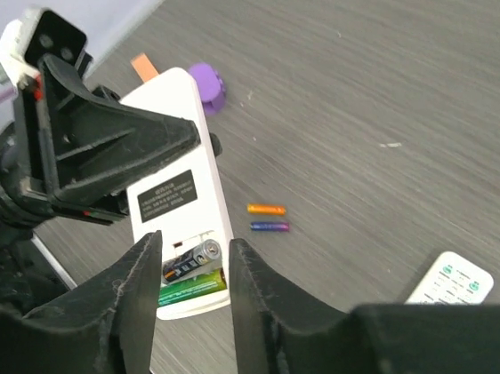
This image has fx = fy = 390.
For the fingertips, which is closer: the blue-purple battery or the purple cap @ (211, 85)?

the blue-purple battery

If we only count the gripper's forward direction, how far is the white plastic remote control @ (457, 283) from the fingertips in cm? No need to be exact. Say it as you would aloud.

nine centimetres

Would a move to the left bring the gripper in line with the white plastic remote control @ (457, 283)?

nope

